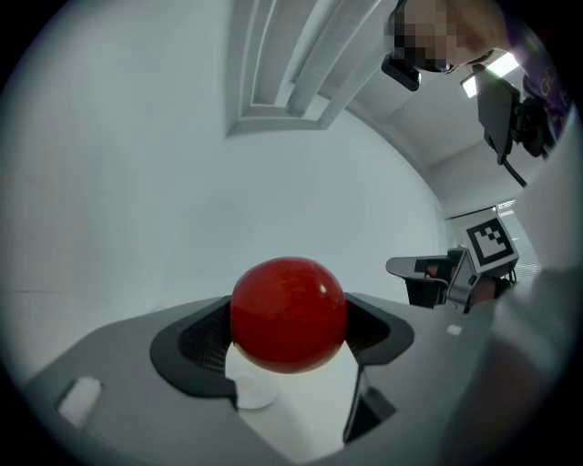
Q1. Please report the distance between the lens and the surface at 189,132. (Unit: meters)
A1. I'd say 0.321 meters.

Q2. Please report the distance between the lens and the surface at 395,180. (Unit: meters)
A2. I'd say 0.925 meters.

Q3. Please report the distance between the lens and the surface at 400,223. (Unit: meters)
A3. I'd say 0.835 meters.

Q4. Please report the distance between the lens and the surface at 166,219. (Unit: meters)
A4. I'd say 0.394 meters.

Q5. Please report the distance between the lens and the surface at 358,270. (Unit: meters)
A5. I'd say 0.625 meters.

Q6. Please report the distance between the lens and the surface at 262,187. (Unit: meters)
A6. I'd say 0.563 meters.

